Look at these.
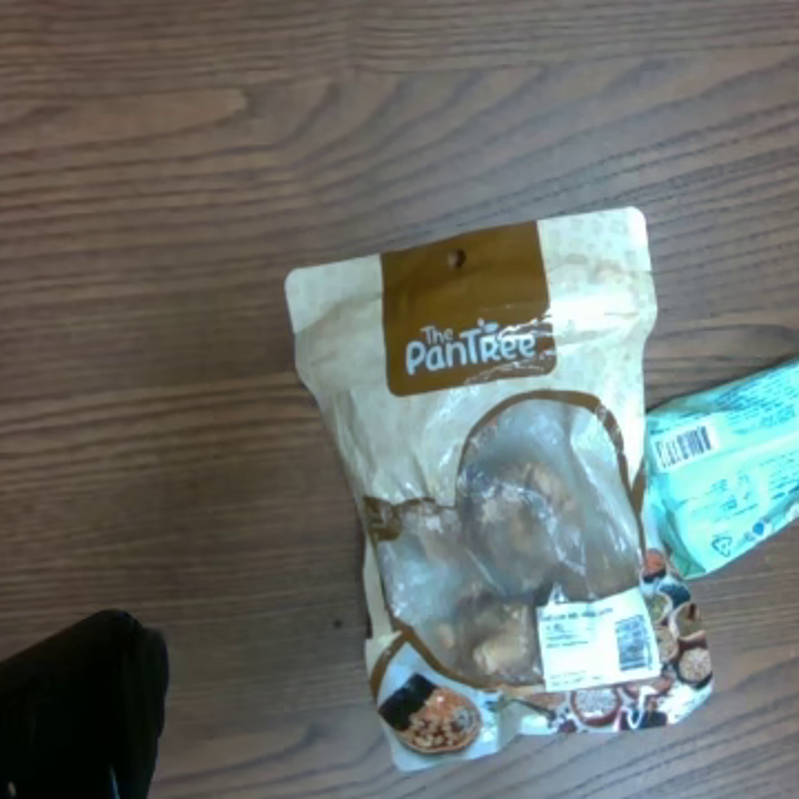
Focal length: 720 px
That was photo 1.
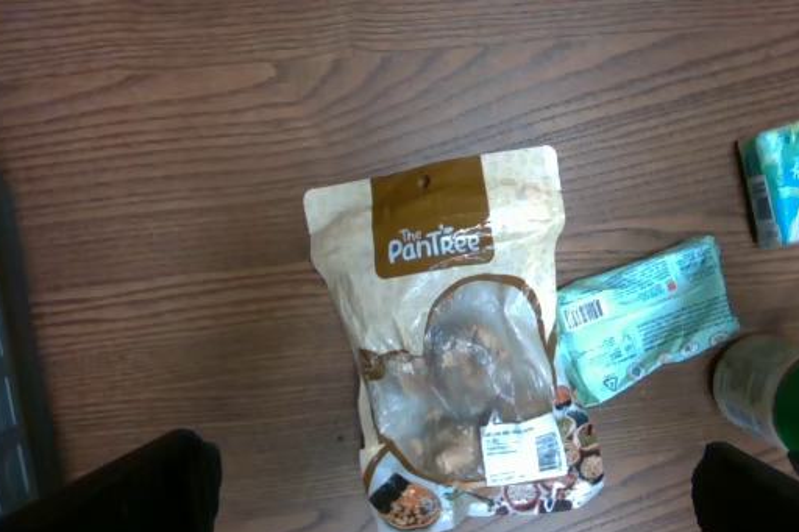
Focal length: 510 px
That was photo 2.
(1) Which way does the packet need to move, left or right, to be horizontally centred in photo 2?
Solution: left
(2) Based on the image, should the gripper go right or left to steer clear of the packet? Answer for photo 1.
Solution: left
